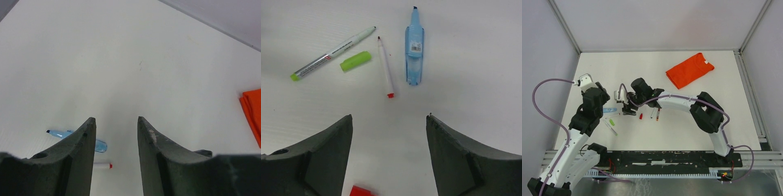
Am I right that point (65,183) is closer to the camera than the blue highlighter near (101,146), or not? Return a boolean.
True
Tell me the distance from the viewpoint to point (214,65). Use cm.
51.7 cm
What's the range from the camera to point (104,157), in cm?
34.2 cm
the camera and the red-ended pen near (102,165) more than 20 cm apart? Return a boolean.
True
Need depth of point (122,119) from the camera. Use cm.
38.0 cm
